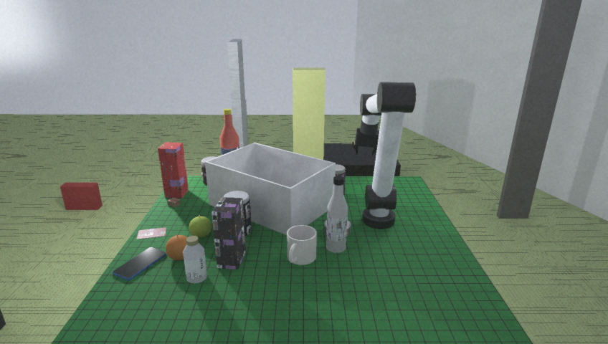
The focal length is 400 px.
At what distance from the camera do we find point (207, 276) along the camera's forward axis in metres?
1.104

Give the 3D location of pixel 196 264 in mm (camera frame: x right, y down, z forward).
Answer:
(-282, 242, 1056)

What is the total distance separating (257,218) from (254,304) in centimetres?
39.5

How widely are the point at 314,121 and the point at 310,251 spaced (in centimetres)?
179.3

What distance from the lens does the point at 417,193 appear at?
1.588m

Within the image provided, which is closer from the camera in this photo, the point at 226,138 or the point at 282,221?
the point at 282,221

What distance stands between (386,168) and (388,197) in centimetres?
12.0

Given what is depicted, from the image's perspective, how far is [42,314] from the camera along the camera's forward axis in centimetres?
210.6

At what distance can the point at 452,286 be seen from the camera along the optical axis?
1.068 metres

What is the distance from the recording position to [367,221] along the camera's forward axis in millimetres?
1344

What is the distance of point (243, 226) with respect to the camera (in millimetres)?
1169

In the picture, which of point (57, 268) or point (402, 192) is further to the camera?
point (57, 268)

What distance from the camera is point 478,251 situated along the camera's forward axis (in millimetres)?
2648

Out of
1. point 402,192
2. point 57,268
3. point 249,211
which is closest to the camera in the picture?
point 249,211

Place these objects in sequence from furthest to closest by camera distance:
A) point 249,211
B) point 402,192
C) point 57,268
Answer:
1. point 57,268
2. point 402,192
3. point 249,211

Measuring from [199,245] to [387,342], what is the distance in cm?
52.2

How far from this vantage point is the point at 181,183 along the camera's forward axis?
1.535m

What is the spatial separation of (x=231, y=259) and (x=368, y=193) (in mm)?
485

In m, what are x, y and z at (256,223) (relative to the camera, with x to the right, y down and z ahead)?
(-0.161, 0.173, 1.369)

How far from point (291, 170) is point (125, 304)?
29.58 inches

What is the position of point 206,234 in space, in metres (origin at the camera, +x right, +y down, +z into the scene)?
(-0.306, 0.196, 1.267)

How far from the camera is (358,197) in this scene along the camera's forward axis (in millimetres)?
1552

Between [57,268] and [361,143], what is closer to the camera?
[361,143]
